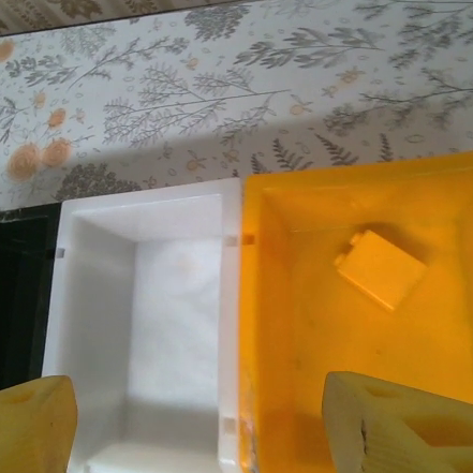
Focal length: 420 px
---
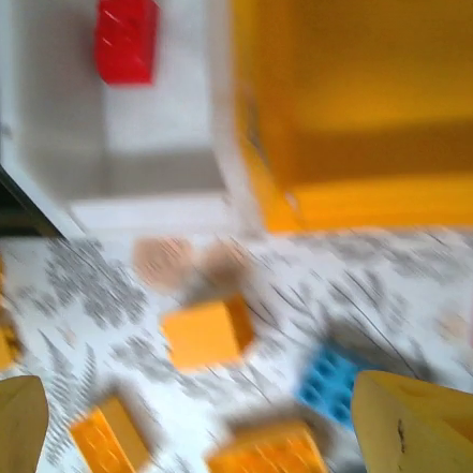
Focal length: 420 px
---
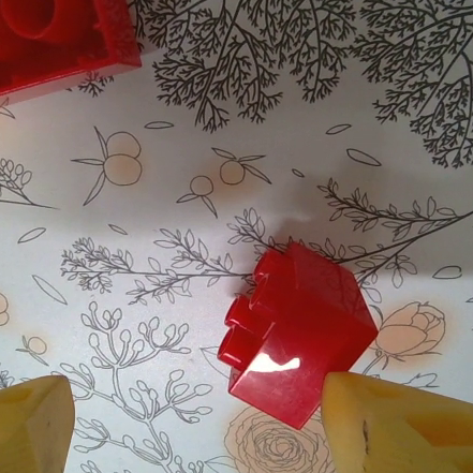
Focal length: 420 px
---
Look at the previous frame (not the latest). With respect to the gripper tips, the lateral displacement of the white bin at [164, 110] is 0.7 inches left.
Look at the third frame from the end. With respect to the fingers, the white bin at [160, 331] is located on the left.
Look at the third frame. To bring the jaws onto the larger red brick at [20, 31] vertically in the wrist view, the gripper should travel 2.9 inches up.
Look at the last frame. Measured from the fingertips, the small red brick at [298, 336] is 1.0 inches away.
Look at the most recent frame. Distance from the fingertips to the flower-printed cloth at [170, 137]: 2.5 inches.
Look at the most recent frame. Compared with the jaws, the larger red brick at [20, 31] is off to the left.
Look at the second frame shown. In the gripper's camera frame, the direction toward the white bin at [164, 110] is up.
